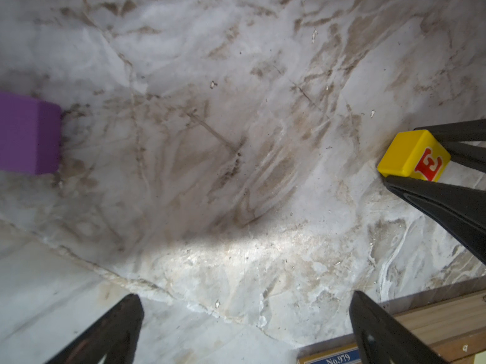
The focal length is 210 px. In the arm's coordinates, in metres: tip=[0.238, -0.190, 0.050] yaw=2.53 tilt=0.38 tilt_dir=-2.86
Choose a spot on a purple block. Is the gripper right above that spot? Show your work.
Purple block: pixel (5, 126)
Spot straight below the gripper: (230, 258)
Error right in the picture ≈ -0.093 m
Error up in the picture ≈ 0.073 m
Picture right, in the arm's axes = (cos(yaw), sin(yaw)) = (cos(2.53), sin(2.53)) = (-0.819, 0.574)
Picture up, in the arm's axes = (-sin(yaw), cos(yaw)) = (-0.574, -0.819)
Move = error right × picture right + error up × picture up = -0.093 × (-0.819, 0.574) + 0.073 × (-0.574, -0.819) = (0.034, -0.113) m
Target = tip + move = (0.238, -0.190) + (0.034, -0.113) = (0.272, -0.303) m
Distance to move = √(0.034² + (-0.113)²) = 0.118 m
Lined up (within 0.02 m)? 0.118 ≥ 0.02, so no
